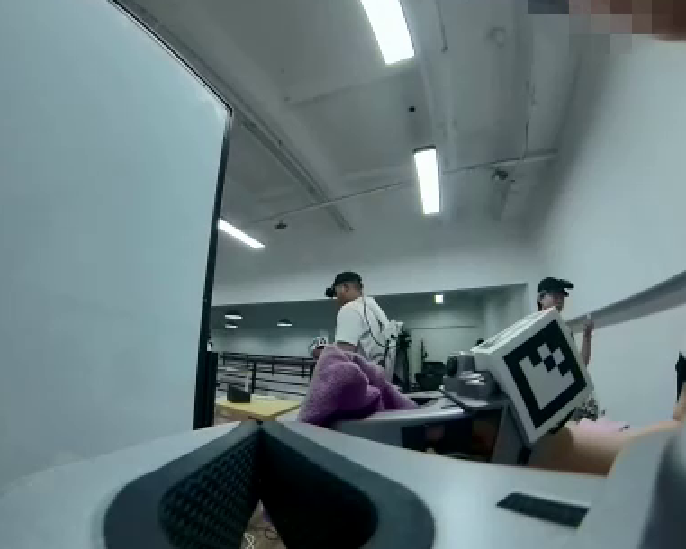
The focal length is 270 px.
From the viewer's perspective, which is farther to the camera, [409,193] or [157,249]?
[409,193]

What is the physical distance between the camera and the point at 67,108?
0.189m

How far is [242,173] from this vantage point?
3238mm

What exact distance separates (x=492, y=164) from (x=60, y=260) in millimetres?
3355

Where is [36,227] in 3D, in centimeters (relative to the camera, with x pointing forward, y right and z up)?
(16.2, -30.4, 5.7)

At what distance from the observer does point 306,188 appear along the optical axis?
11.485ft

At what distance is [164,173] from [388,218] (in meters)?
4.357

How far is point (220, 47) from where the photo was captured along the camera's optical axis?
1.609m

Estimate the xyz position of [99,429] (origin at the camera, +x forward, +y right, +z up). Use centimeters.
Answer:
(20.2, -27.1, -18.6)

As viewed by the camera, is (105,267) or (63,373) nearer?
(63,373)

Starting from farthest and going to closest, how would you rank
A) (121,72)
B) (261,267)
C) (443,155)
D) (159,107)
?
(261,267) > (443,155) > (159,107) > (121,72)

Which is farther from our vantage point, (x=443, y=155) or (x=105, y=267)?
(x=443, y=155)

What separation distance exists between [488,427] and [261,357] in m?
4.860

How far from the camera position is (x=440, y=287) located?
4226 millimetres

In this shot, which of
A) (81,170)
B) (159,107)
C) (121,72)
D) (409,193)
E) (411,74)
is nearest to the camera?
(81,170)

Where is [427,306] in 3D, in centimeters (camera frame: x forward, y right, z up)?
(474.8, 144.5, -53.4)

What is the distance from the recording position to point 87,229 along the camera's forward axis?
0.222 meters

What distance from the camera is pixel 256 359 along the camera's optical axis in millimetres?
4555

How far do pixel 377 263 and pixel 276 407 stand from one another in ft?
10.021

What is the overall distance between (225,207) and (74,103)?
4.142m

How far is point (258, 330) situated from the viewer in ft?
15.787

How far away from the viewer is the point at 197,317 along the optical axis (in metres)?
0.376

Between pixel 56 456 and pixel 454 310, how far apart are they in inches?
197.82
